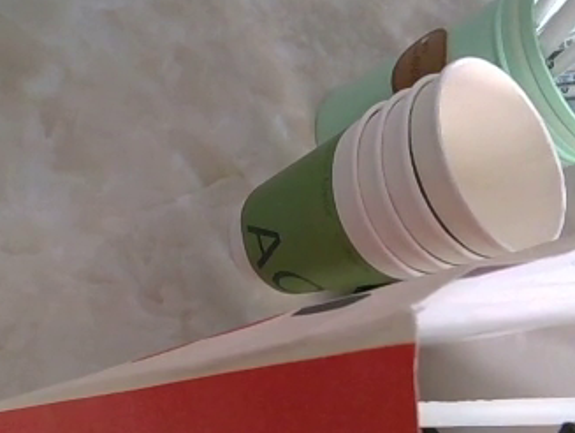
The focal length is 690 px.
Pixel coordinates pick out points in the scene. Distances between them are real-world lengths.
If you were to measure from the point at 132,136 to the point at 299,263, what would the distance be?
4.43 inches

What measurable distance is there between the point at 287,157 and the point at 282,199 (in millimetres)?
93

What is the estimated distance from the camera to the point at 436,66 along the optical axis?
0.399 metres

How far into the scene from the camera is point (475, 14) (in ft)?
1.305

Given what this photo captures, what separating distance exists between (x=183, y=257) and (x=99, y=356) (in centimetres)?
7.2

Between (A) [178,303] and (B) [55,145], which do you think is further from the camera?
(A) [178,303]

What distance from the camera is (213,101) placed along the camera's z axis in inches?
16.27

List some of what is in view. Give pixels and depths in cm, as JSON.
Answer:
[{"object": "small dark green paper cup", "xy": [291, 243], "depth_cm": 35.0}]

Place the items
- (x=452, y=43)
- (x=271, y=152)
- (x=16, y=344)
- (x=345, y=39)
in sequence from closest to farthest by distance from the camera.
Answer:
1. (x=16, y=344)
2. (x=452, y=43)
3. (x=271, y=152)
4. (x=345, y=39)

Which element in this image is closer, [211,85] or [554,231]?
[554,231]

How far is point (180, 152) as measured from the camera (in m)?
0.386

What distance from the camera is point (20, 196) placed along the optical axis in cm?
31.6

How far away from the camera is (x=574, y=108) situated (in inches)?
16.31

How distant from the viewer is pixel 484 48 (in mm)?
375

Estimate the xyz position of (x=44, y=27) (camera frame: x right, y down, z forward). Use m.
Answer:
(-0.127, -0.099, 0.349)

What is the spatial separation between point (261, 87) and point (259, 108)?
0.016m

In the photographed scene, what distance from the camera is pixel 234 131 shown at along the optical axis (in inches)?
16.44

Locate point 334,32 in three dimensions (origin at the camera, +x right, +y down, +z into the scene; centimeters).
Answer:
(3.4, -13.4, 50.9)
